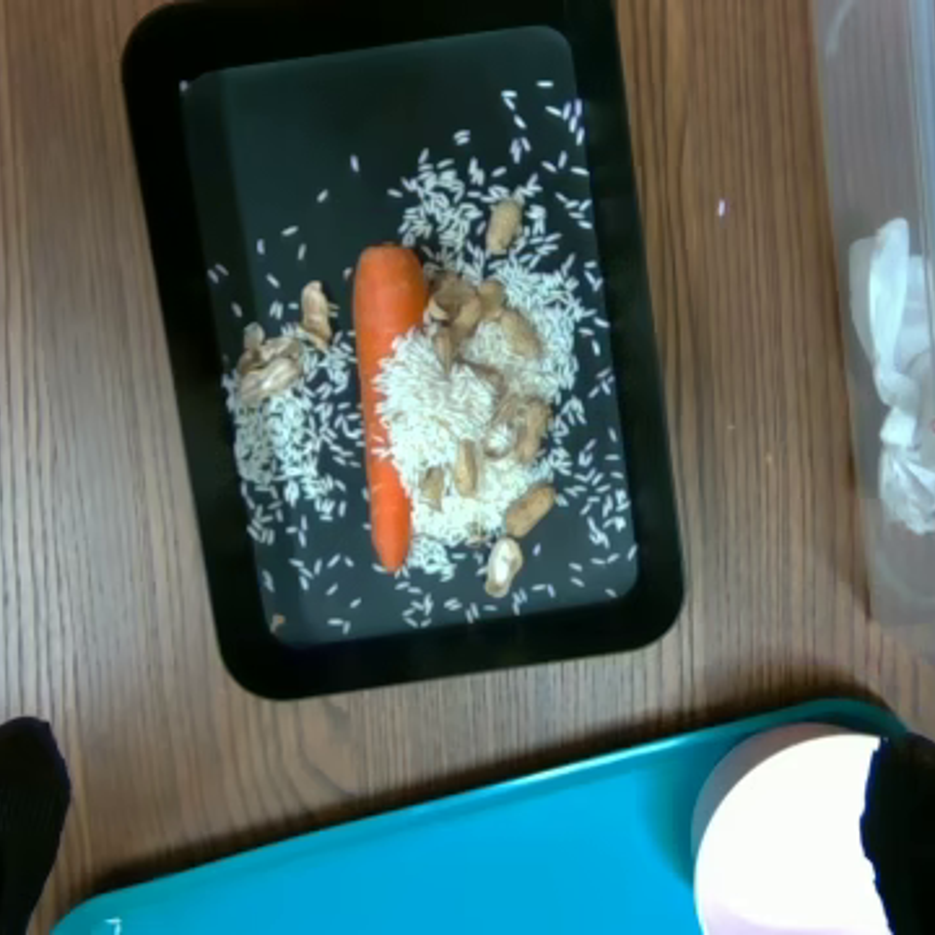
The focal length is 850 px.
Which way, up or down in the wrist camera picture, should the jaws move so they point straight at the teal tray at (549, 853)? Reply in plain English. It has to go down to point at the teal tray at (549, 853).
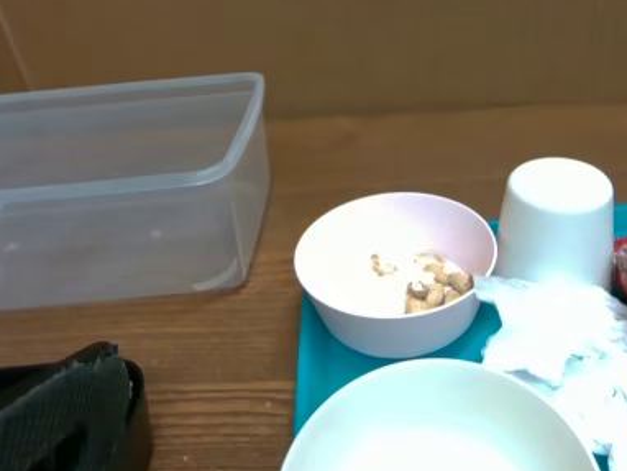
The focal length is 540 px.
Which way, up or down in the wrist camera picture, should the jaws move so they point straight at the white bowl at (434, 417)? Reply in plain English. It has to go down to point at the white bowl at (434, 417).
